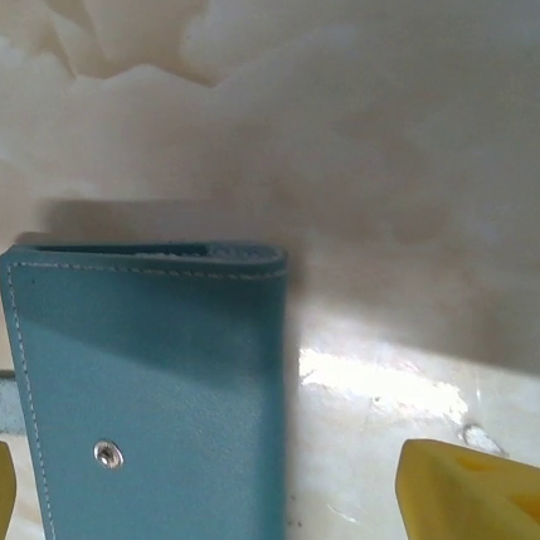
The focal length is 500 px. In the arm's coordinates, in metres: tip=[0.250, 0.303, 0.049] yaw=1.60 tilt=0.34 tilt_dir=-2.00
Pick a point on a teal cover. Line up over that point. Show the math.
Teal cover: at (147, 346)
Spot straight below the gripper: (232, 408)
Offset right in the image ≈ -0.020 m
Offset up in the image ≈ 0.013 m
Image right, in the arm's axes = (cos(yaw), sin(yaw)) = (cos(1.60), sin(1.60)) = (-0.029, 1.000)
Image up, in the arm's axes = (-sin(yaw), cos(yaw)) = (-1.000, -0.029)
Move = offset right × image right + offset up × image up = -0.020 × (-0.029, 1.000) + 0.013 × (-1.000, -0.029) = (-0.012, -0.020) m
New position = tip + move = (0.250, 0.303) + (-0.012, -0.020) = (0.238, 0.283) m
Length of the move = √((-0.012)² + (-0.020)²) = 0.023 m
Lined up before moving (within 0.02 m)? 0.023 ≥ 0.02, so no
